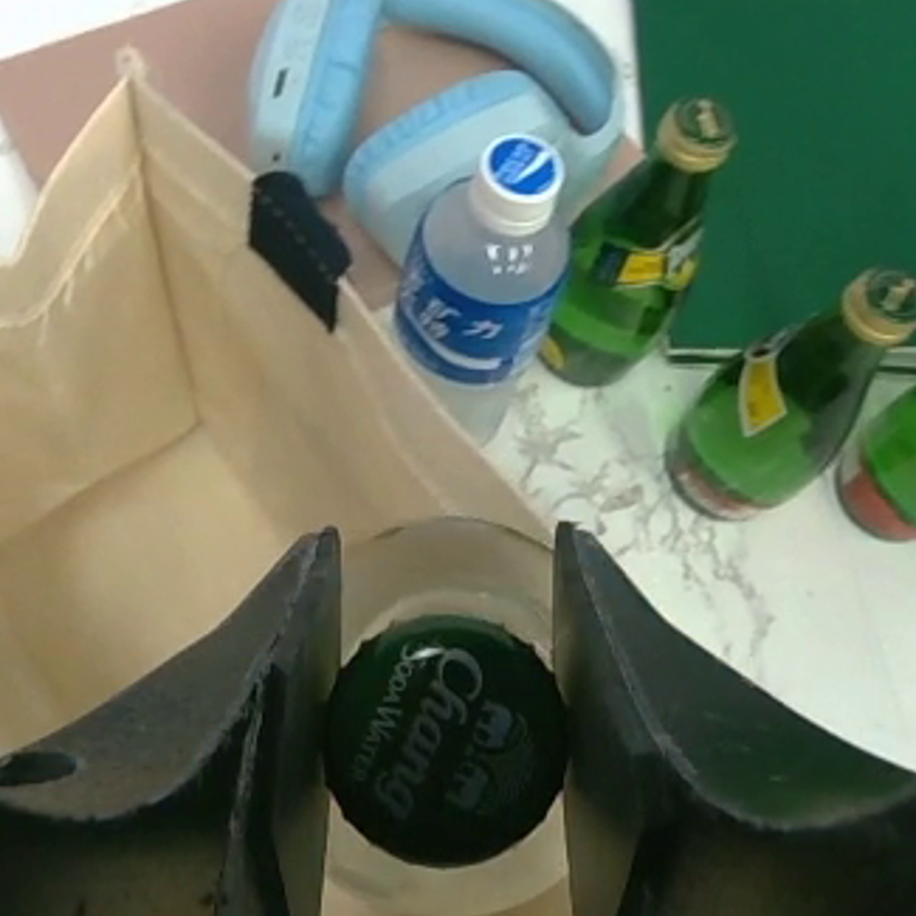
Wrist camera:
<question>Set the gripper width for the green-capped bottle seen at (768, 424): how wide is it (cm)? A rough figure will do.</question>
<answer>5 centimeters</answer>
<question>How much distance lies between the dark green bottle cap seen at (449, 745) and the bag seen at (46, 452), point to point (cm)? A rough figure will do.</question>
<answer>34 centimeters</answer>
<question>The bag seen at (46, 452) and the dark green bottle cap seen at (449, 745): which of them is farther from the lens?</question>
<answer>the bag</answer>
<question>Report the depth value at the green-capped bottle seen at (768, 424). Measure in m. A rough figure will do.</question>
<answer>0.48 meters</answer>
